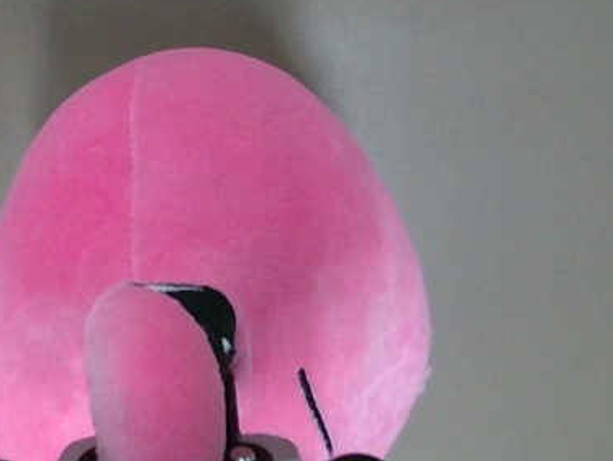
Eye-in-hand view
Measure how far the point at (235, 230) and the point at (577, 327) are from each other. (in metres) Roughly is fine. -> 0.26 metres.
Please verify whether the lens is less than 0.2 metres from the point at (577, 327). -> No.
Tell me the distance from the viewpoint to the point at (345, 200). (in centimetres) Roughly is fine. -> 22 centimetres.
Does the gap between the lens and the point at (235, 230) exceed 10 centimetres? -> Yes.
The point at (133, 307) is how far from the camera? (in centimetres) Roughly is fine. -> 14 centimetres.
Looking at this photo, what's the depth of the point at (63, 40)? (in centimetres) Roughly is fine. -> 31 centimetres.
